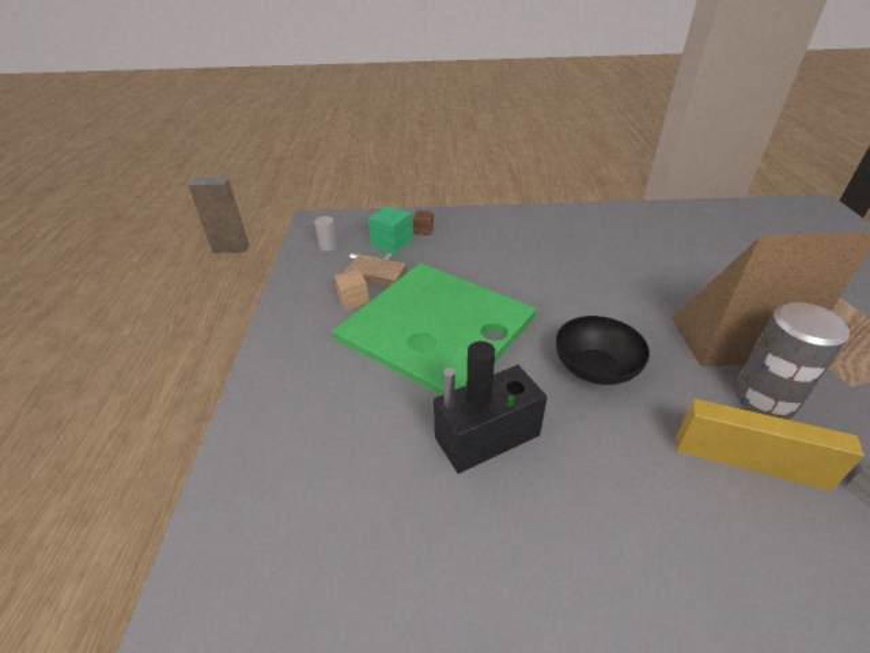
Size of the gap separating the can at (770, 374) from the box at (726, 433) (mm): 52 millimeters
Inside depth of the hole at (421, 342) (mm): 6 millimeters
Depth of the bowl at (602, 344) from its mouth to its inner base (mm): 34 millimeters
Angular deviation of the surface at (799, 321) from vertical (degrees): 90 degrees
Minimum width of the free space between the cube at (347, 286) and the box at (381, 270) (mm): 17 millimeters
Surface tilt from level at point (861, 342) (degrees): 51 degrees
